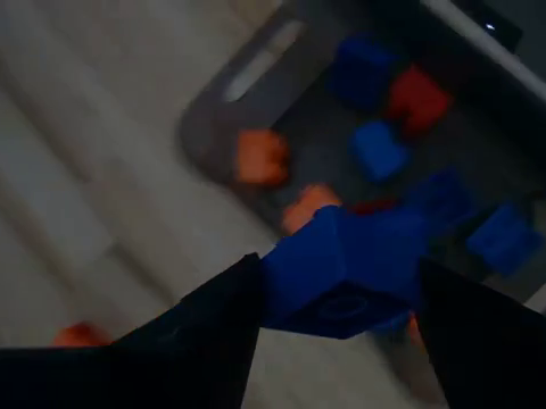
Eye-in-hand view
check: width of the small blue brick near <504, 240> < 0.7 inches? -> No.
How far is the small blue brick near <504, 240> from where the picture was taken? Give it in inches. A rough figure will do. Spell it out. -> Eight inches.
check: width of the red block near <419, 102> < 3 inches? -> Yes.
